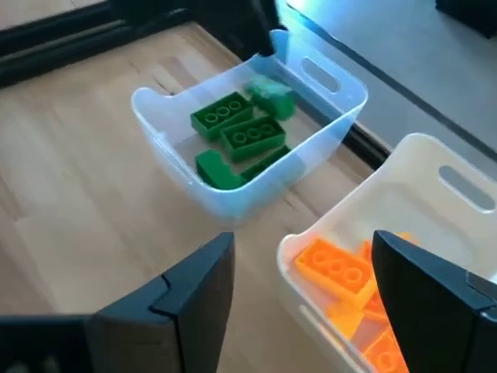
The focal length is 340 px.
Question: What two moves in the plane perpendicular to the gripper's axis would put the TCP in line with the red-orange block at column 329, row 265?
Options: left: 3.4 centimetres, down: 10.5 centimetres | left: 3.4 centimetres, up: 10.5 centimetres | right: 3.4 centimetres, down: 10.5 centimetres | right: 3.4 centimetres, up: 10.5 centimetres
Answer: right: 3.4 centimetres, down: 10.5 centimetres

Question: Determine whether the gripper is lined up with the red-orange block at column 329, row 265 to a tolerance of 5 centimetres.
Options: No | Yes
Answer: No

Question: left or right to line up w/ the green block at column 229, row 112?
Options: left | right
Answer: left

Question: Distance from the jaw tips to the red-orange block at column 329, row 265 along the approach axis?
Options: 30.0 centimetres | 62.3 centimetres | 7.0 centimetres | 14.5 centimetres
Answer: 14.5 centimetres

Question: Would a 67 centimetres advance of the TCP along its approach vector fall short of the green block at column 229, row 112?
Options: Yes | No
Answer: No

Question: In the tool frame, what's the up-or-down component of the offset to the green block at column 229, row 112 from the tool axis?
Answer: Up: 0.2 centimetres

